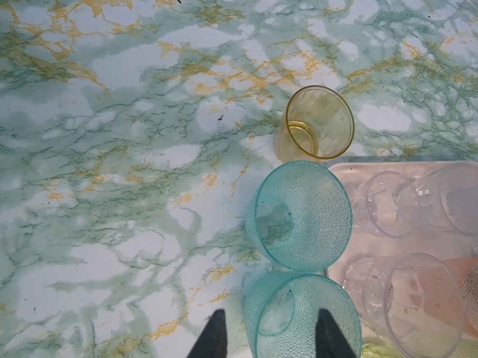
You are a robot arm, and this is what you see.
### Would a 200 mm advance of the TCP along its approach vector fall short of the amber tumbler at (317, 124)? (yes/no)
Yes

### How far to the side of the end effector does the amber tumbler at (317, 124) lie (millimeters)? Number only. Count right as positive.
65

